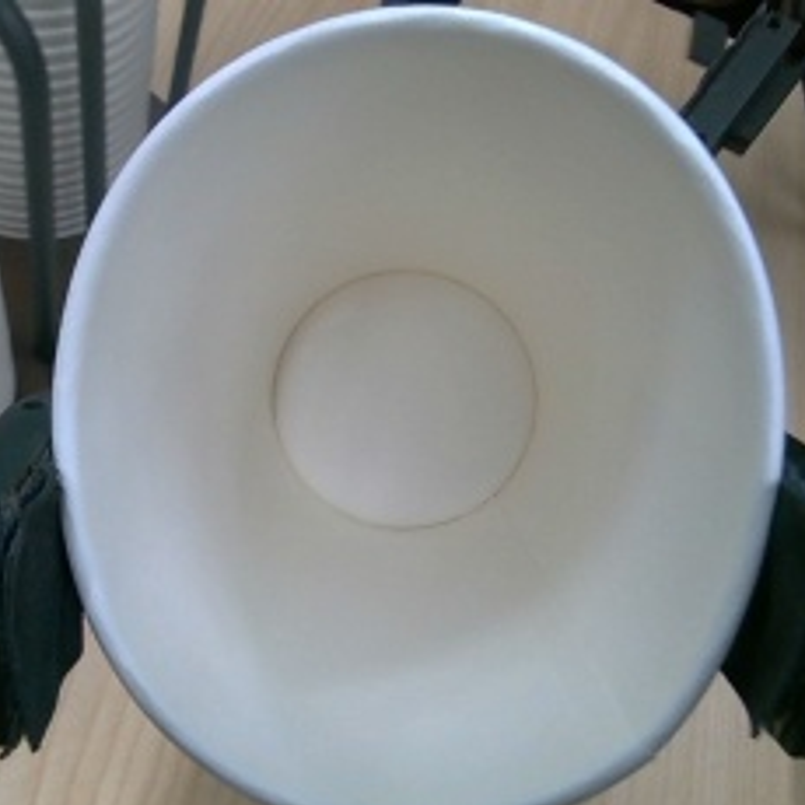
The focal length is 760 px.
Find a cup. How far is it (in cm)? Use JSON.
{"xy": [407, 400], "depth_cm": 13.7}
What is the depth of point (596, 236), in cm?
9.2
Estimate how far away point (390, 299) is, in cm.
13.3
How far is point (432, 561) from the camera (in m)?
0.123
